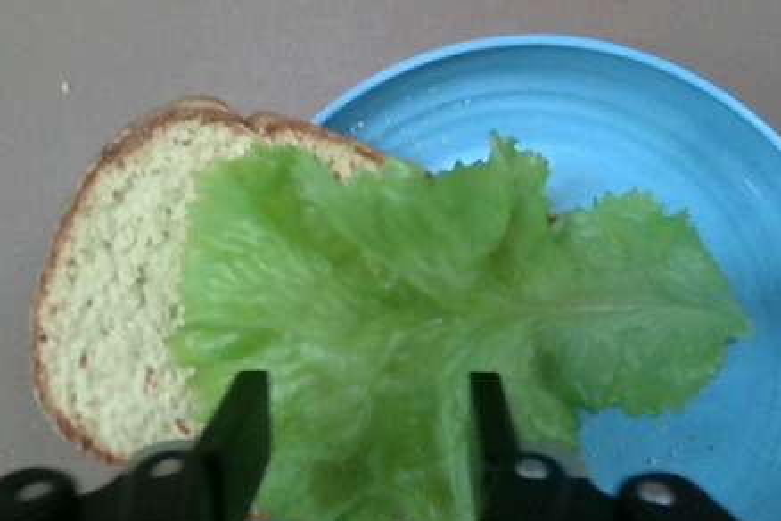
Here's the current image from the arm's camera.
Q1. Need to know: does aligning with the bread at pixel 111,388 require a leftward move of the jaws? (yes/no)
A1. yes

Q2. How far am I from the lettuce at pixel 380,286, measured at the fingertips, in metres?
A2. Looks like 0.033 meters.

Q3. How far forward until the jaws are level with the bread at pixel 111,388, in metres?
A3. 0.024 meters in the pointing direction.

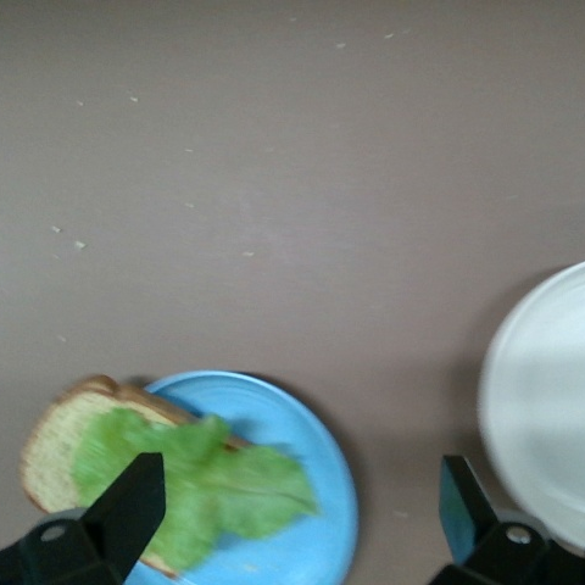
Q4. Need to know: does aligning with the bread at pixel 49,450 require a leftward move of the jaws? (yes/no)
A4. yes

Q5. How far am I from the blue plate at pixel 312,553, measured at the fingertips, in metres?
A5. Looks like 0.220 meters.

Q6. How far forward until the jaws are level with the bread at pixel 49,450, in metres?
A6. 0.153 meters in the pointing direction.

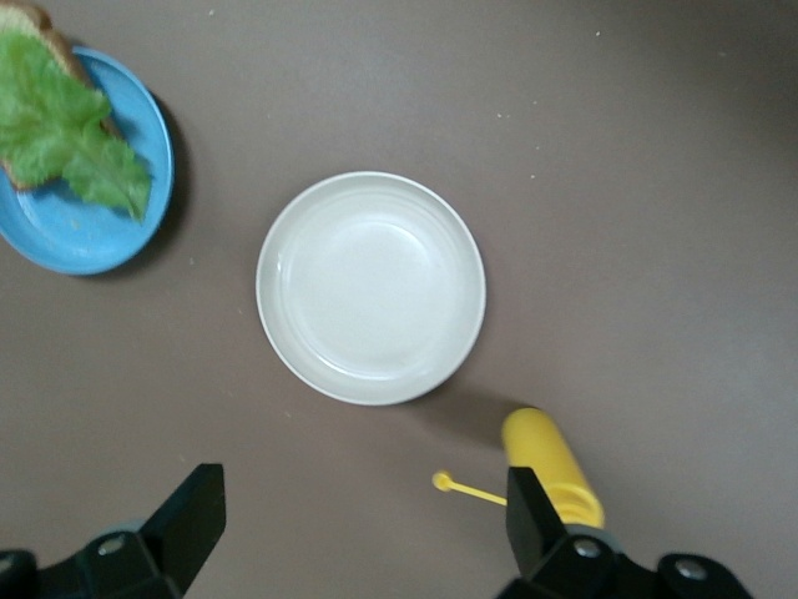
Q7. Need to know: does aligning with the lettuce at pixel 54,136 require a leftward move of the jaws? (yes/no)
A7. yes

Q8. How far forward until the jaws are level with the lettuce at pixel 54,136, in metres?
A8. 0.276 meters in the pointing direction.

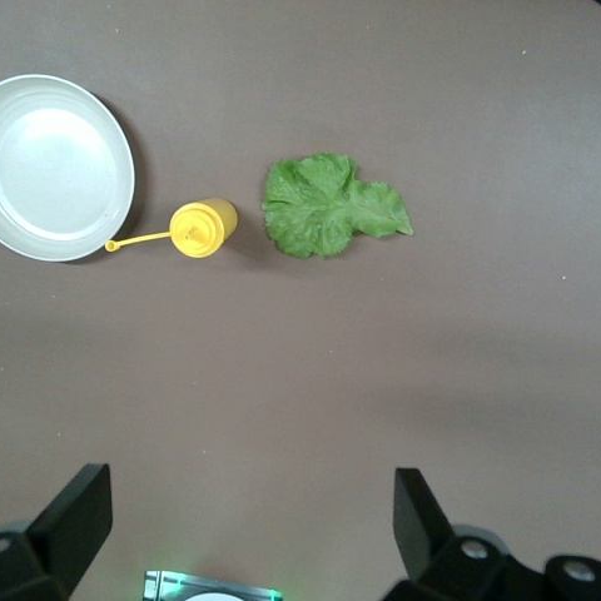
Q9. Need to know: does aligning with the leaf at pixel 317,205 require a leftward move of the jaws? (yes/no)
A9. no

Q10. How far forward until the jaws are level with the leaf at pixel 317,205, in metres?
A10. 0.394 meters in the pointing direction.

